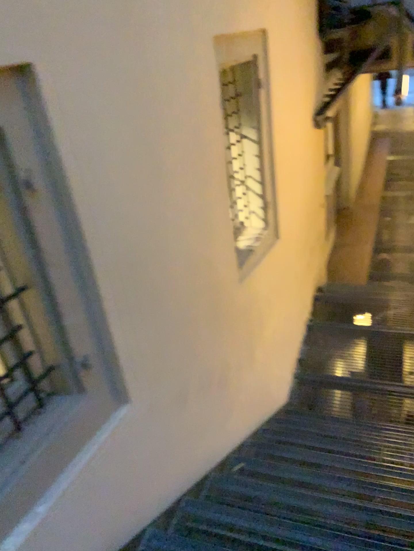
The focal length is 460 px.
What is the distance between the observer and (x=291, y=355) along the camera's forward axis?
4629mm

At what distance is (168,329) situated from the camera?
2217mm

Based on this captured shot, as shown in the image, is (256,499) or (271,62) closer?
(256,499)

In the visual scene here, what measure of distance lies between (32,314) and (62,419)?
387mm

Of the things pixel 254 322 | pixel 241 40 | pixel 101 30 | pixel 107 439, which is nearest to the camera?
pixel 101 30

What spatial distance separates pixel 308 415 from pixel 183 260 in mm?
2157

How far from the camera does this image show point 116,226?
1768 mm

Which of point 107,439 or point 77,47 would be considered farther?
point 107,439

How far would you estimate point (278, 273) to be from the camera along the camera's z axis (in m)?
4.09

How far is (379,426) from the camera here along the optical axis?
3602mm

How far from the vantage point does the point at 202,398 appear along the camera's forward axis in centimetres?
265

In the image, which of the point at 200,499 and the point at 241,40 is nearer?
the point at 200,499

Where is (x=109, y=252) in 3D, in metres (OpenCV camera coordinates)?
(-0.36, -0.07, 1.74)

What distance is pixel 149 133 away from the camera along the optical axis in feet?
6.33

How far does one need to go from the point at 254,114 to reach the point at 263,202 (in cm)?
69

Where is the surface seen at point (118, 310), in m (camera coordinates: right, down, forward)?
(-0.34, 0.16, 1.83)

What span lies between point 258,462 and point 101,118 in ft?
7.26

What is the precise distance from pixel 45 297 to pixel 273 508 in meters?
1.52

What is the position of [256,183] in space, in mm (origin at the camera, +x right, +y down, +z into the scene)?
(411, -705, 3760)

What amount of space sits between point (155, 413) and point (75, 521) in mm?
614

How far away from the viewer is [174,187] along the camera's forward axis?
2.19 m

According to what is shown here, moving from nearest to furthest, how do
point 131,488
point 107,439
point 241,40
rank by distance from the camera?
point 107,439 → point 131,488 → point 241,40

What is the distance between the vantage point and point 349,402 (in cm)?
407
